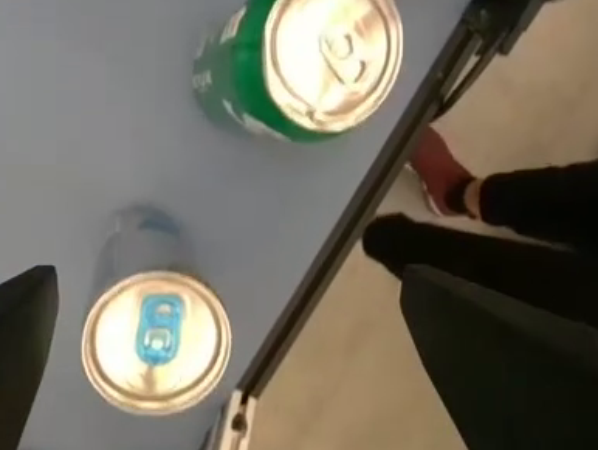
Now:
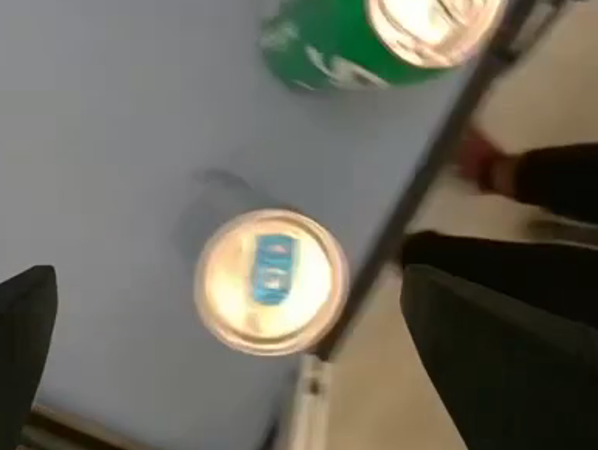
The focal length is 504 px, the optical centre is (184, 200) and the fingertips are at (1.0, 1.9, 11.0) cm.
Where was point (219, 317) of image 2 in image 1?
[104, 375]
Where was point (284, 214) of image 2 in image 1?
[172, 275]
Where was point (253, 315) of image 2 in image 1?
[138, 374]
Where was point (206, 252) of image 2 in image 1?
[94, 309]
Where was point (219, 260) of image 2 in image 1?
[107, 317]
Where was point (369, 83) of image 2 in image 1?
[273, 137]
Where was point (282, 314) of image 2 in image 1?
[168, 373]
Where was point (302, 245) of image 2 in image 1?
[191, 307]
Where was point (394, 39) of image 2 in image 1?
[288, 104]
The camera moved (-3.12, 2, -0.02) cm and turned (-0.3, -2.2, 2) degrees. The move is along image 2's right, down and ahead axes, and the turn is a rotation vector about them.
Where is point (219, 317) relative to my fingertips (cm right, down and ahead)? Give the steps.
In image 1: (104, 375)
Lens distortion: small
With the camera's turn undone = (104, 375) rotated by (0.3, 2.2, -2) degrees = (130, 373)
Shift in x = 130 - 219 = -89 px
Pixels from centre = 130 - 184 = -54 px
Depth = (focal length * move right - pixels from centre * move ahead) / shift = (504 * (-3.12) - (-54) * (-0.02)) / (-89) = (-1572.48 - 1.08) / (-89) = -1573.56 / (-89) = 17.7 cm
Right of the camera = (x - centre x) * depth / focal length = (219 - 184) * 17.7 / 504 = 1.2 cm
Down from the camera = (y - centre y) * depth / focal length = (317 - 200) * 17.7 / 504 = 4.1 cm
From the fingertips = (right, down, depth) - fingertips = (1.2, 4.1, 17.7) - (1.0, 1.9, 11.0) = (0.2, 2.2, 6.7) cm
Would the fingertips close on that exact spot? no
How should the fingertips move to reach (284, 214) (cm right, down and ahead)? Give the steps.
In image 1: (172, 275)
Lens distortion: small
With the camera's turn undone = (172, 275) rotated by (0.3, 2.2, -2) degrees = (194, 272)
Shift in x = 194 - 284 = -90 px
Pixels from centre = 194 - 184 = 10 px
Depth = (focal length * move right - pixels from centre * move ahead) / shift = (504 * (-3.12) - 10 * (-0.02)) / (-90) = (-1572.48 - (-0.2)) / (-90) = -1572.28 / (-90) = 17.5 cm
Right of the camera = (x - centre x) * depth / focal length = (284 - 184) * 17.5 / 504 = 3.5 cm
Down from the camera = (y - centre y) * depth / focal length = (214 - 200) * 17.5 / 504 = 0.5 cm
From the fingertips = (right, down, depth) - fingertips = (3.5, 0.5, 17.5) - (1.0, 1.9, 11.0) = (2.5, -1.4, 6.5) cm
Would the fingertips close on that exact spot? no
